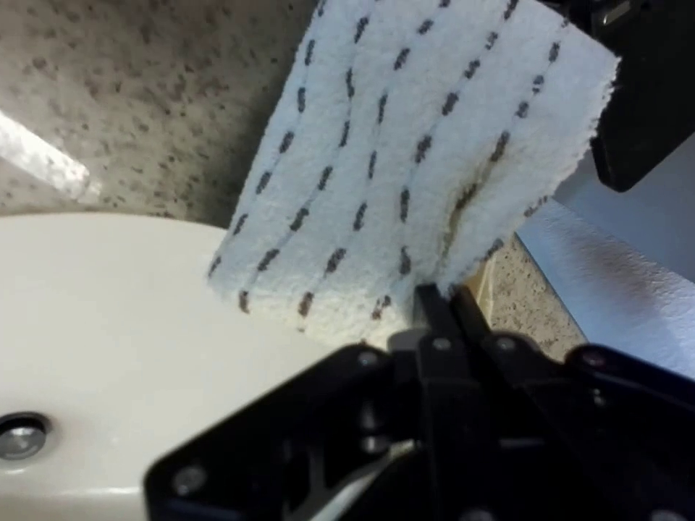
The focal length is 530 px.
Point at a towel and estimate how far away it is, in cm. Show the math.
Location: (431, 129)
Opposite edges: (275, 110), (530, 213)
Apparent size = √((530 - 275)² + (213 - 110)²) = 275 px
Actual size ≈ 9.0 cm
Depth = focal length · actual size / apparent size = 530 · 9.0 / 275 = 17.3 cm
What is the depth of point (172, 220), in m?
0.240
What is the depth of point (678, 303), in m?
0.640
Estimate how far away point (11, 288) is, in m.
0.227
